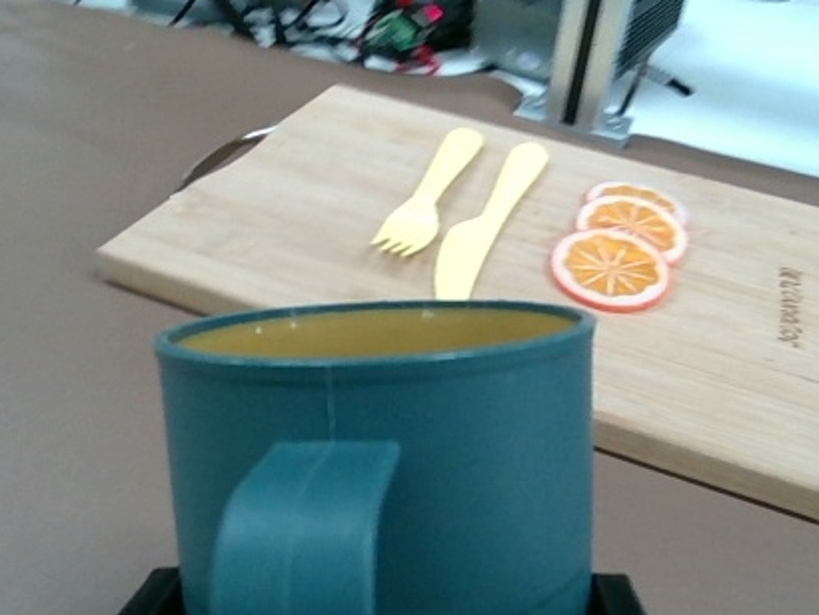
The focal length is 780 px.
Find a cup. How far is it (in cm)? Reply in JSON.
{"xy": [382, 460], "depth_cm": 10.1}
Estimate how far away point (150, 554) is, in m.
0.248
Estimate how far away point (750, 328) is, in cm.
35.1
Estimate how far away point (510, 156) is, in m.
0.452
